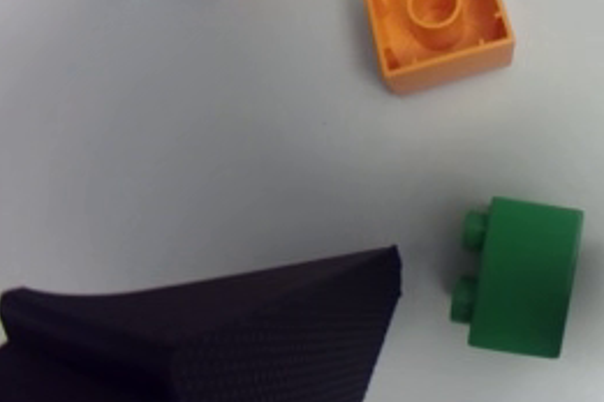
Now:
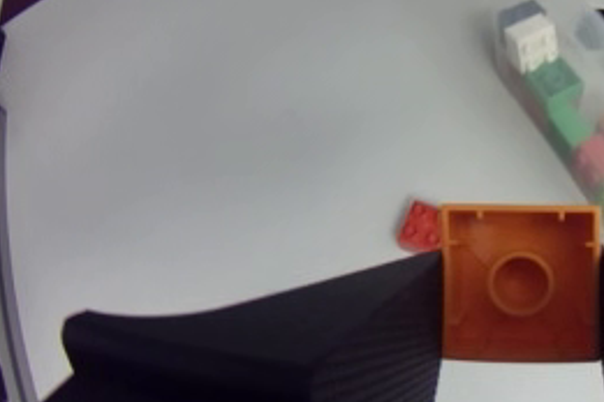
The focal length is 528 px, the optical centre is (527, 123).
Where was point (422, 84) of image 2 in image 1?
out of view
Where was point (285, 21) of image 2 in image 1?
out of view
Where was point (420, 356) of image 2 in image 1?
on the gripper
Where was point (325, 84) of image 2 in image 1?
out of view
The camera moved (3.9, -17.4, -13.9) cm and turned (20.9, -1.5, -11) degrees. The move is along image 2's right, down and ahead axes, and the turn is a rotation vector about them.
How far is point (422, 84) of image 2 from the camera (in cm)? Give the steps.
Match in image 1: out of view, so can't triangulate
Estimated depth ≈ 42.1 cm
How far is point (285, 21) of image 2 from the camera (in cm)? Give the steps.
Match in image 1: out of view, so can't triangulate
Estimated depth ≈ 44.0 cm
